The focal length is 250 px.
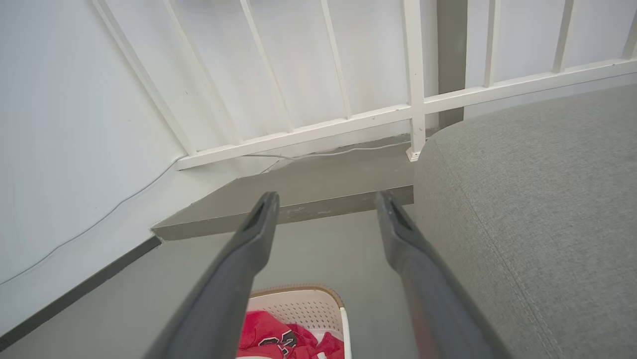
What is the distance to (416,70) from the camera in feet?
2.163

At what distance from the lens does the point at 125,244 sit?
869 millimetres

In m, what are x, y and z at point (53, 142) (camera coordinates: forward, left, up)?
(0.667, 0.769, 0.106)

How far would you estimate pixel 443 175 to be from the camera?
0.360 metres

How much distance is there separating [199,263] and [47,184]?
50.5 cm

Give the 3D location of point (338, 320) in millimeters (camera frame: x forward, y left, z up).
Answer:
(467, -37, -273)

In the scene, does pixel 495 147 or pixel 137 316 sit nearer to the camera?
pixel 495 147

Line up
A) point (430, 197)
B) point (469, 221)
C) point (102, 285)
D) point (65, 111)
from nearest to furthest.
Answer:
point (469, 221) → point (430, 197) → point (65, 111) → point (102, 285)

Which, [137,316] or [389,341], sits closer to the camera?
[389,341]

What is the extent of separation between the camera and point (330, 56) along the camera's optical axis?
878 mm

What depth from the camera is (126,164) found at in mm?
794

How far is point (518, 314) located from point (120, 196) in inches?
41.16

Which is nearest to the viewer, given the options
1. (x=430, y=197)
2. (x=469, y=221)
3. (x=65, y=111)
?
(x=469, y=221)

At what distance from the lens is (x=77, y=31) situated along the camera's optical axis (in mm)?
627

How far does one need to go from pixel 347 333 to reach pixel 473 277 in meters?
0.200

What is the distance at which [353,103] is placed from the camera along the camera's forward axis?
3.192 ft

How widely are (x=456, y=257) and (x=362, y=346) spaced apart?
12.03 inches

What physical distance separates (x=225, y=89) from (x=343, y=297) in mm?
816

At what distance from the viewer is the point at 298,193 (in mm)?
835

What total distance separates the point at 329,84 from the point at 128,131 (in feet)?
2.329

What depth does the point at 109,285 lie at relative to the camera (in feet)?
2.710

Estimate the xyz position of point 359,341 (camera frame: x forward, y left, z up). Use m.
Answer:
(0.477, -0.078, -0.321)

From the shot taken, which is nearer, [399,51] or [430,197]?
[430,197]
